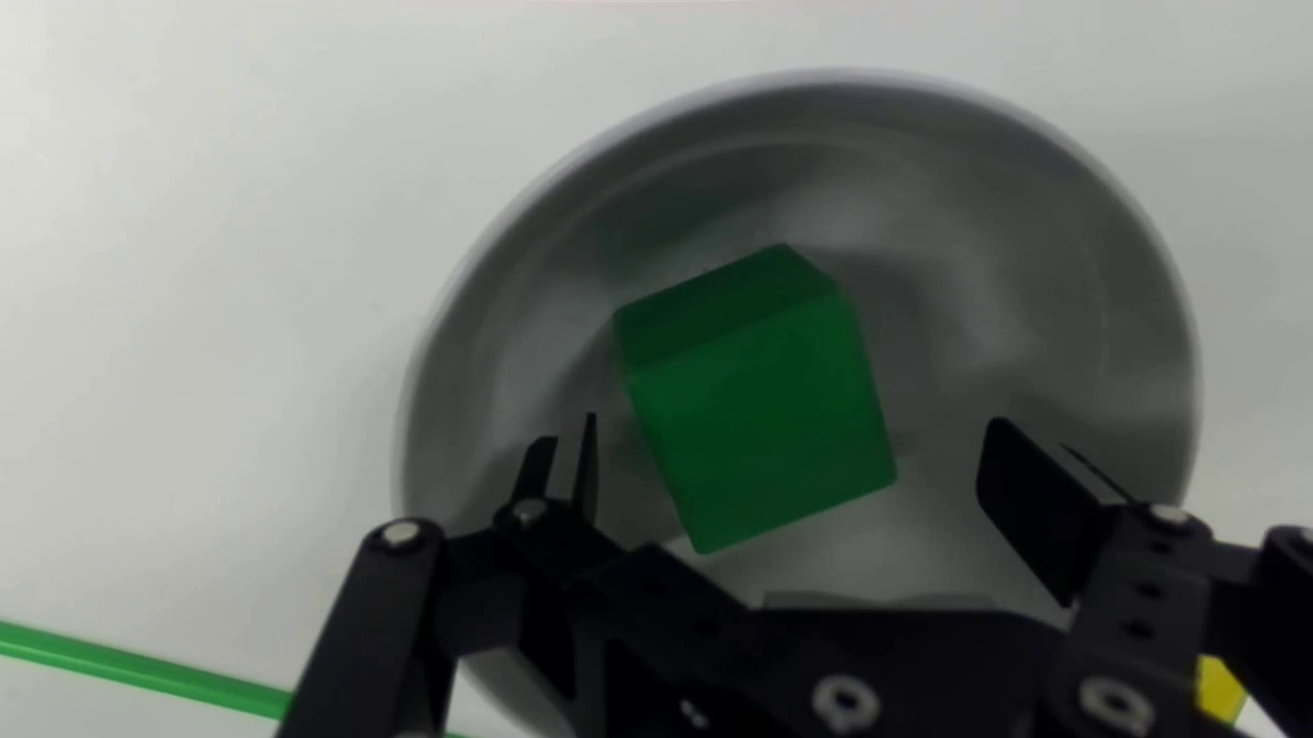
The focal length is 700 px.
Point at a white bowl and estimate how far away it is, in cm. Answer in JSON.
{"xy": [1139, 308], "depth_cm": 14.4}
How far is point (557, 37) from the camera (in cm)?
18.1
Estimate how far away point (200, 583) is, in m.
0.224
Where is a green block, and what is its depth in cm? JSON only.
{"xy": [759, 421], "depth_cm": 15.7}
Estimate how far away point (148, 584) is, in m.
0.222
